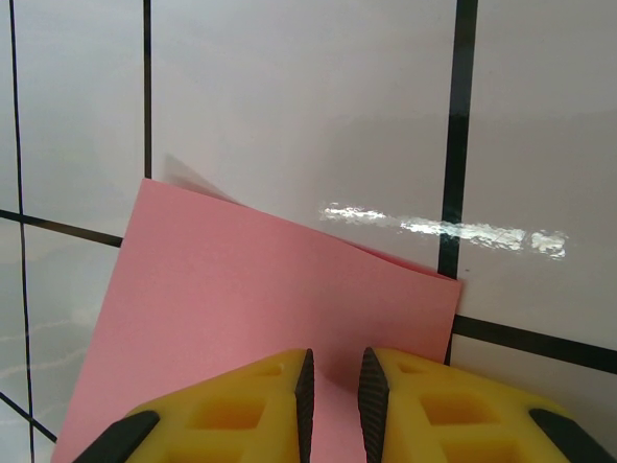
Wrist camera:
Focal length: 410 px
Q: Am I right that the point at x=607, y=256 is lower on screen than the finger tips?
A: no
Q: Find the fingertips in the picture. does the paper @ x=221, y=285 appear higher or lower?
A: higher
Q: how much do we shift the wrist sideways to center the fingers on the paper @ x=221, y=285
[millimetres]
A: left 33 millimetres
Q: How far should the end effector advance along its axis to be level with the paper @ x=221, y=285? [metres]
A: approx. 0.026 metres
